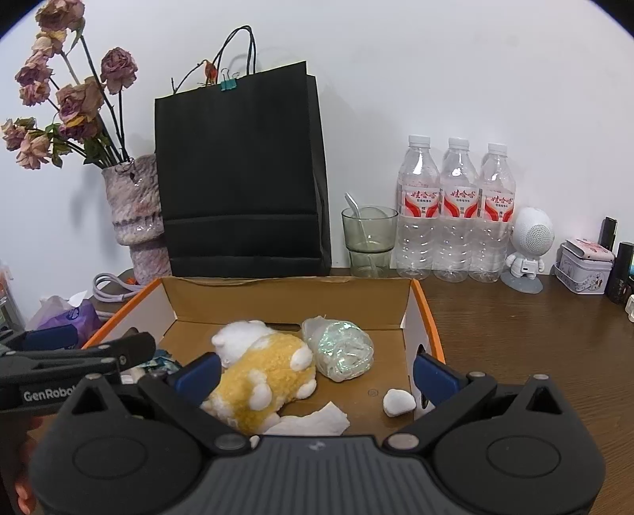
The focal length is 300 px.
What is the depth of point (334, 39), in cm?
34.0
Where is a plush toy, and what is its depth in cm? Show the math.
Location: (274, 374)
Edge pixels: (238, 360), (283, 405)
Apparent span = √((283 − 238)² + (405 − 360)²) = 64 px
Physical span ≈ 5.2 cm
Distance from the camera = focal length × physical span ÷ apparent span = 300 × 5.2 ÷ 64 = 24.4 cm
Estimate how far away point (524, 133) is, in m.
0.349
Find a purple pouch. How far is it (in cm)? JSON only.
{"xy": [82, 317], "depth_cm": 30.3}
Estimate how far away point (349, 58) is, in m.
0.354
